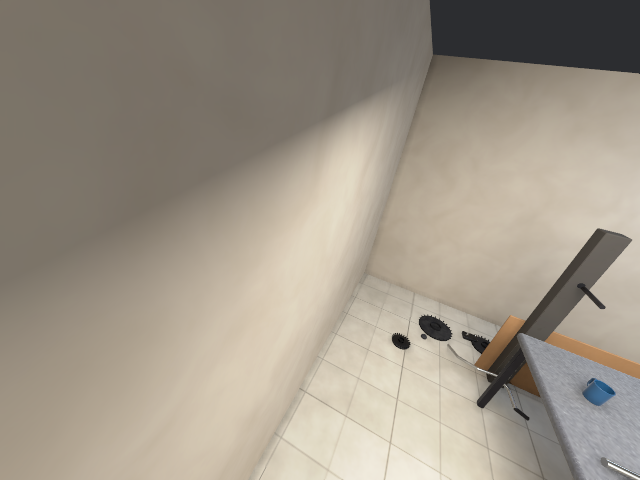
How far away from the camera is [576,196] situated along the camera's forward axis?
202.3cm

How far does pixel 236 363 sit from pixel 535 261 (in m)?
2.85

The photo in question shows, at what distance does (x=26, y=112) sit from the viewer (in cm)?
18.5

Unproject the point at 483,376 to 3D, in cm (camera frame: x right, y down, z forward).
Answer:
(139.5, 116.4, 203.3)

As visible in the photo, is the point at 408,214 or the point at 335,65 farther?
the point at 408,214

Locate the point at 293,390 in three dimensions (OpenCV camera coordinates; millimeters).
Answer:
(-168, 955, 1513)

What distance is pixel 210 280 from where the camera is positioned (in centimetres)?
44.6

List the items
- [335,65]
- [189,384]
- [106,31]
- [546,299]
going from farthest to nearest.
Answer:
[546,299] > [335,65] > [189,384] > [106,31]

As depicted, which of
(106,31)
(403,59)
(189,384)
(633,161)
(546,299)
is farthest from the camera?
(633,161)

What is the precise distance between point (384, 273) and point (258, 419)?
2297 mm

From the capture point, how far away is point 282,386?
121.9 centimetres

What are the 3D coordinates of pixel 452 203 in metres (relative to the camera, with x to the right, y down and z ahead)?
(1.351, -0.372, 2.431)

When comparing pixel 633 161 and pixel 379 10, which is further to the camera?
pixel 633 161

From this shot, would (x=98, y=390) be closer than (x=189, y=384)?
Yes

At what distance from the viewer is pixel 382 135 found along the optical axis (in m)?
1.36

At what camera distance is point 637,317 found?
7.001 ft

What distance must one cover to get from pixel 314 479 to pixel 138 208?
165.1 centimetres

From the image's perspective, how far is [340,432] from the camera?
4.863 feet

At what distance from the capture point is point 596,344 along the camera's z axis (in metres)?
2.34

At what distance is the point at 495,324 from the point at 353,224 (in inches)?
93.64

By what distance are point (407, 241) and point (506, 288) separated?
1093 mm

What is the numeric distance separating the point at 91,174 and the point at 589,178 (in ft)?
9.87

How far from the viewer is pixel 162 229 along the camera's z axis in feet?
1.06
